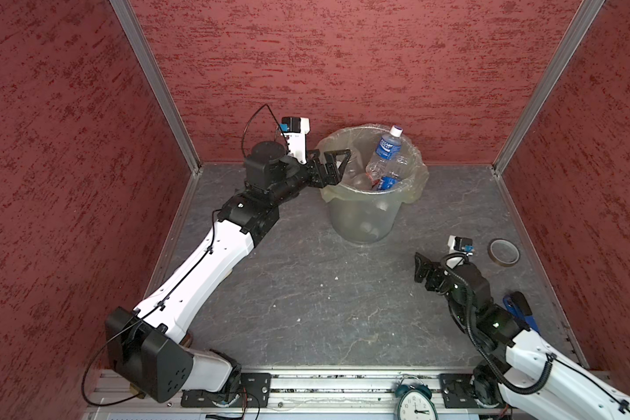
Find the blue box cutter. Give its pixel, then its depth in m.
(517, 302), 0.854 m
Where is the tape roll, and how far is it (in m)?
(503, 252), 1.003 m
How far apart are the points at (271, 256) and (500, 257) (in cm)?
71.1
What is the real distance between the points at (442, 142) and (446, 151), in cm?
4.5
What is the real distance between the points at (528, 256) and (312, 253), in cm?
69.0
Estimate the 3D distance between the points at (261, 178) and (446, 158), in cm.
92.7
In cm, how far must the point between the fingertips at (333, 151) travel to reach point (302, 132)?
11.0
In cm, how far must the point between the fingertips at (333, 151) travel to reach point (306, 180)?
11.6
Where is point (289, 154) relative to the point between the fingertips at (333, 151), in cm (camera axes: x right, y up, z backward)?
-8.5, -1.7, 8.7
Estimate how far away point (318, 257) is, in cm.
99.1
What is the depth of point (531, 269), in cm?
96.7
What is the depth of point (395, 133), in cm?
88.2
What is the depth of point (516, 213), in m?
1.16
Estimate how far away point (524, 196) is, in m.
1.12
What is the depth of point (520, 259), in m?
0.98
